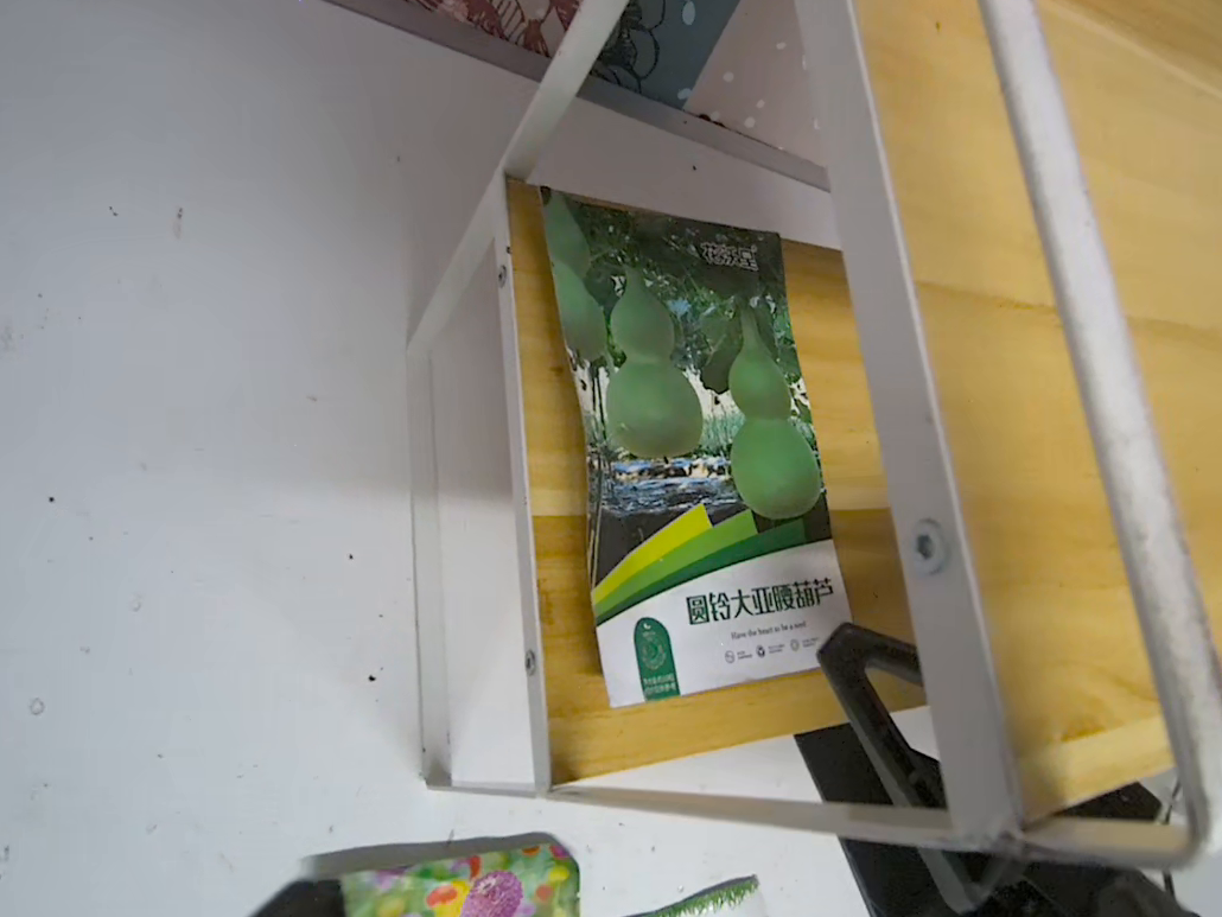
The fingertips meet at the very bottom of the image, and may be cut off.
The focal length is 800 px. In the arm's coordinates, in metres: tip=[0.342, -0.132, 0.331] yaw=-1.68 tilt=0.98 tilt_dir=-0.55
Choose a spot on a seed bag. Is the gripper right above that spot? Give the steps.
Seed bag: at (693, 453)
Where the gripper would land: (320, 832)
Gap right in the image: about 0.084 m
Gap up in the image: about 0.125 m
Image right, in the arm's axes = (cos(yaw), sin(yaw)) = (cos(-1.68), sin(-1.68)) = (-0.109, -0.994)
Image up, in the arm's axes = (-sin(yaw), cos(yaw)) = (0.994, -0.109)
Move = gap right * image right + gap up * image up = 0.084 * (-0.109, -0.994) + 0.125 * (0.994, -0.109) = (0.115, -0.097) m
Target = tip + move = (0.342, -0.132) + (0.115, -0.097) = (0.457, -0.229) m
Distance to move = sqrt(0.115^2 + (-0.097)^2) = 0.150 m
Lined up (within 0.02 m)? 0.150 >= 0.02, so no
